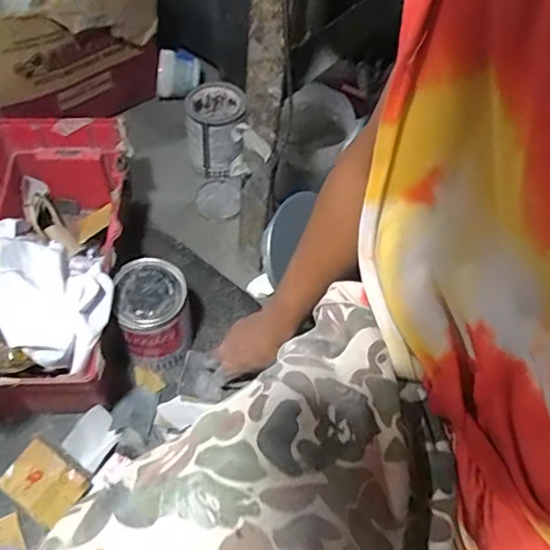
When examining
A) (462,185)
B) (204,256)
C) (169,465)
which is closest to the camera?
(169,465)

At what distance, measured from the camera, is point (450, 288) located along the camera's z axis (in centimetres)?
34.4

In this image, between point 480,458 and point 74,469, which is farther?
point 74,469

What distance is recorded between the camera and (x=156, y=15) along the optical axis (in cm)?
90.0

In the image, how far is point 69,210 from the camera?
0.850 metres

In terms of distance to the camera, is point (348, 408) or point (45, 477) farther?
point (45, 477)

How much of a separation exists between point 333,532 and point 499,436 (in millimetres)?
118

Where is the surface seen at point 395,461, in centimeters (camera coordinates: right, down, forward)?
(6.9, 10.9, 31.3)

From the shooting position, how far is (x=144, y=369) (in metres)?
0.732

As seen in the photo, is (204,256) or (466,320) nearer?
(466,320)

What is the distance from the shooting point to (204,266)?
830mm

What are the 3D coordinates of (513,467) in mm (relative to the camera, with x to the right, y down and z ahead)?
(136, 111, 317)

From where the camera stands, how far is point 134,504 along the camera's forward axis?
250 millimetres

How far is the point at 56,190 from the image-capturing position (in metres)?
0.822

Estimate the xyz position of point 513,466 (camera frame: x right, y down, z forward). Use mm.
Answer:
(136, 111, 317)

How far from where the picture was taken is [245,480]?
264 millimetres

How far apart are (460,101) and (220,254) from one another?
583 millimetres

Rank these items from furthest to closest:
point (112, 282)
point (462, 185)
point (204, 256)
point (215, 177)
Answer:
point (215, 177) > point (204, 256) > point (112, 282) > point (462, 185)

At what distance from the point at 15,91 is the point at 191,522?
0.831 metres

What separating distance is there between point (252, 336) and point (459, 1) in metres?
0.437

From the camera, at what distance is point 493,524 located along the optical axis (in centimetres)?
32.3

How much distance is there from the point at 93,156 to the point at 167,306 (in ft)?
1.056

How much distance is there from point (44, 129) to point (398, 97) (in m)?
0.643
